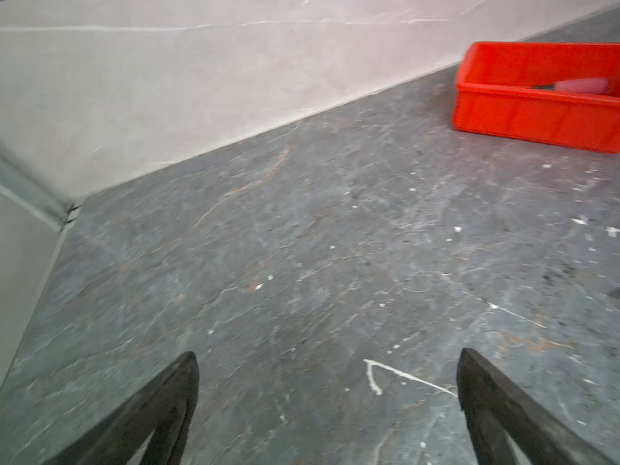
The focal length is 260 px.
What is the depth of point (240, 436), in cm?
20.3
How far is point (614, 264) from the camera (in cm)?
22.9
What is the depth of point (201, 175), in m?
0.424
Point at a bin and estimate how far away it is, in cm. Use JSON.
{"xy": [552, 120], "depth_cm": 29.7}
